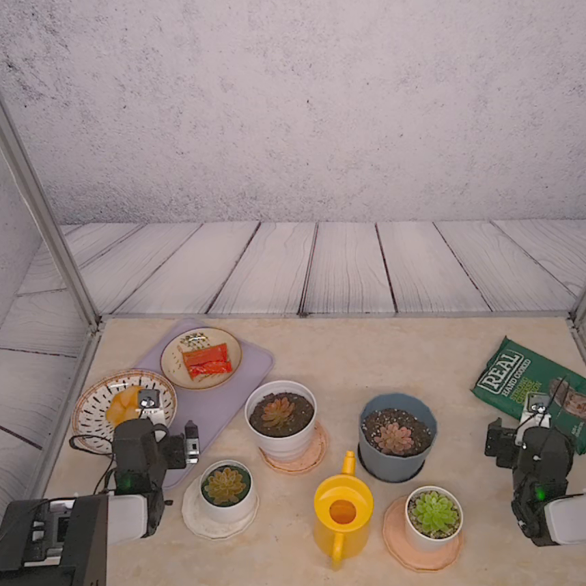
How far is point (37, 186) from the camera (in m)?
0.996
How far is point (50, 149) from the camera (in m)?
0.956
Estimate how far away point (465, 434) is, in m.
1.025
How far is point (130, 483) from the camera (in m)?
0.740
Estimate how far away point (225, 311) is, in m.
1.270
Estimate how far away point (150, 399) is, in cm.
83.2
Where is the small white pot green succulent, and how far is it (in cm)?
(434, 515), 79.9 cm
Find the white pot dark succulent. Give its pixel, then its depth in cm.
(281, 414), 92.9 cm
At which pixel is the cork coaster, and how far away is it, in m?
(315, 454), 0.990 m
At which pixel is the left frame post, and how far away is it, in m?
(14, 134), 0.919 m
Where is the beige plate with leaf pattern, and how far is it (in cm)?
(201, 358), 112.1 cm
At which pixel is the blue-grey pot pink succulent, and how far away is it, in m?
(398, 430), 0.908 m
